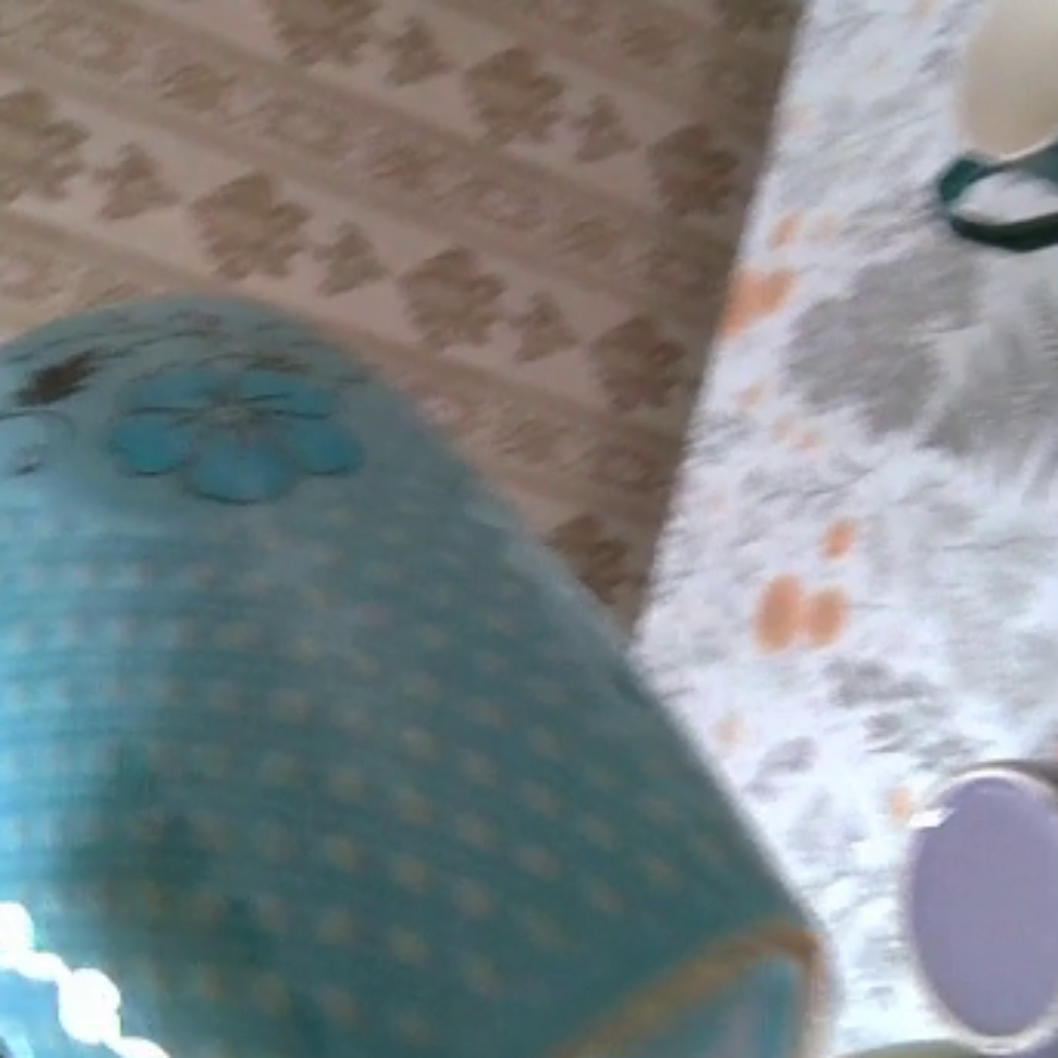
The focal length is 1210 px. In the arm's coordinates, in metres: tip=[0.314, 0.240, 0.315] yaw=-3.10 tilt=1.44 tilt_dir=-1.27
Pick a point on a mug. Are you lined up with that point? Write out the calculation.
Mug: at (1031, 883)
Going straight down, the gripper lands at: (567, 865)
Error right in the picture ~ -0.134 m, ignoring height (the point only appears right of the landing spot because of the viewpoint)
Error up in the picture ~ 0.103 m
Picture right, in the arm's axes = (cos(yaw), sin(yaw)) = (cos(-3.10), sin(-3.10)) = (-0.999, -0.042)
Picture up, in the arm's axes = (-sin(yaw), cos(yaw)) = (0.042, -0.999)
Move = error right * picture right + error up * picture up = -0.134 * (-0.999, -0.042) + 0.103 * (0.042, -0.999) = (0.138, -0.097) m
Target = tip + move = (0.314, 0.240) + (0.138, -0.097) = (0.452, 0.143) m
Distance to move = sqrt(0.138**2 + (-0.097)**2) = 0.169 m
Lined up (within 0.02 m)? 0.169 >= 0.02, so no
